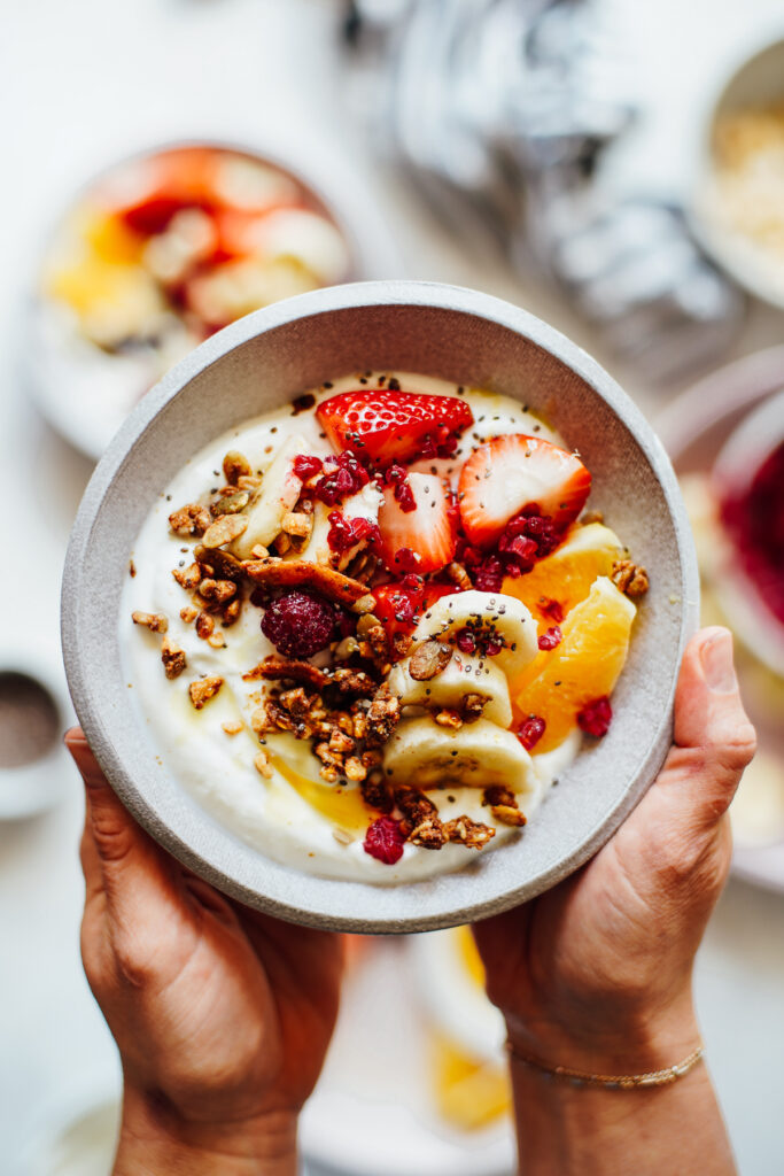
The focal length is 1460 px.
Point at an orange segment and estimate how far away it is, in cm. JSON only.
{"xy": [576, 664], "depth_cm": 38.3}
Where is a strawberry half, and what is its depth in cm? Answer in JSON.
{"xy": [393, 424], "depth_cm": 38.3}
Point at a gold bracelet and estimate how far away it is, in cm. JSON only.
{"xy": [607, 1077], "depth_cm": 44.3}
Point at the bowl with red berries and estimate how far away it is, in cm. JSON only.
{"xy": [379, 605], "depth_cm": 37.7}
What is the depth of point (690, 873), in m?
0.41
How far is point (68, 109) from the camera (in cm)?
57.1
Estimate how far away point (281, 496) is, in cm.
37.5
